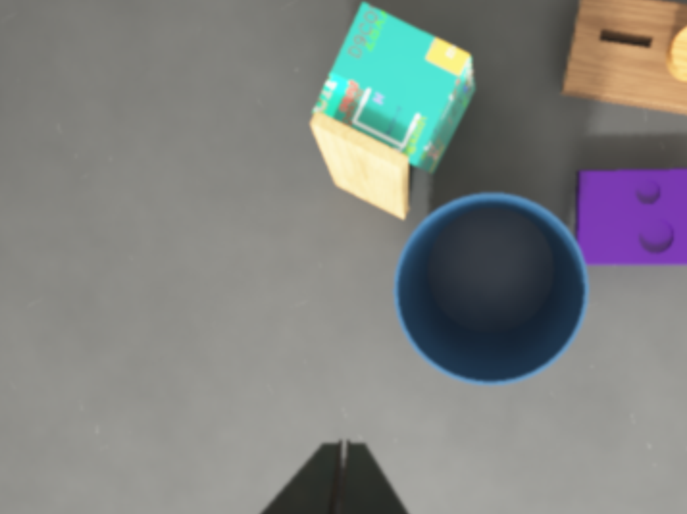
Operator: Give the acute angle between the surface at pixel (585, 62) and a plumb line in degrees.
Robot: ~90°
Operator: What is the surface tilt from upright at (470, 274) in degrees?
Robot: ~90°
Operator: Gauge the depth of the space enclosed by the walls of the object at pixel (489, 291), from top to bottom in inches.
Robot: ~4.2 inches
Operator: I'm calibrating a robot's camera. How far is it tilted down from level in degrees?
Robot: ~79°
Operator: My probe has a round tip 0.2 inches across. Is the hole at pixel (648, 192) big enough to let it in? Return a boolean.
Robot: true
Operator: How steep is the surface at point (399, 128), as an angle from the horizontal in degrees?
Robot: ~0°
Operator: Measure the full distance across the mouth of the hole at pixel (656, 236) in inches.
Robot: ~0.7 inches
